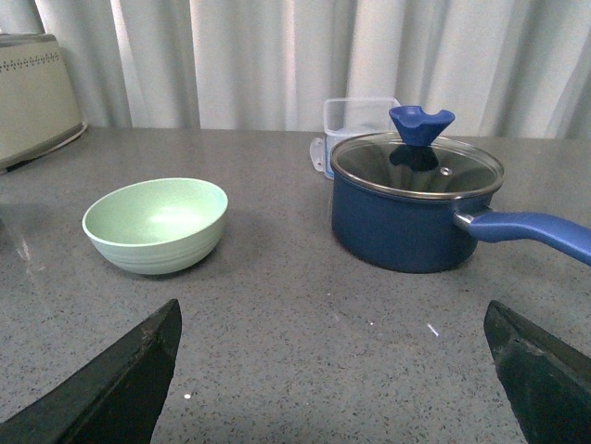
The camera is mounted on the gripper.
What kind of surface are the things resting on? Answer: They are on a grey, speckled countertop or tabletop.
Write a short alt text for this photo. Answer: A robot gripper's view of a light green bowl and a blue lidded pot.
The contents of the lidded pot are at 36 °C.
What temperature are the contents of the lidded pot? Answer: 36 °C
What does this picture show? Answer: A pale green bowl and a dark blue pot with a glass lid stand on a speckled grey surface, with a clear plastic container behind the pot and dark gripper fingers in the lower corners.
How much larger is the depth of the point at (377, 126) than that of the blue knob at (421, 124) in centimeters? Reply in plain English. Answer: Approximately 40.5 cm.
